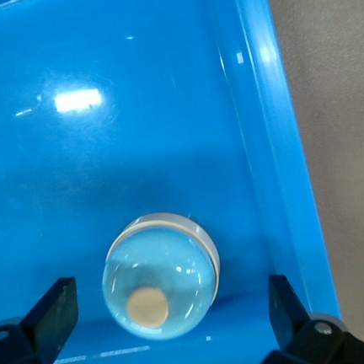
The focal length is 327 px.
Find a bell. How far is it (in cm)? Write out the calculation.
Location: (161, 276)
Edges: (150, 338), (172, 214)
Apparent size = √((172 − 150)² + (338 − 214)²) = 126 px
Real size ≈ 6.2 cm
Depth = focal length × real size ÷ apparent size = 327 × 6.2 ÷ 126 = 16.1 cm
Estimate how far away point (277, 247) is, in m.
0.18
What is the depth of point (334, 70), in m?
0.17
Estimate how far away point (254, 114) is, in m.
0.15
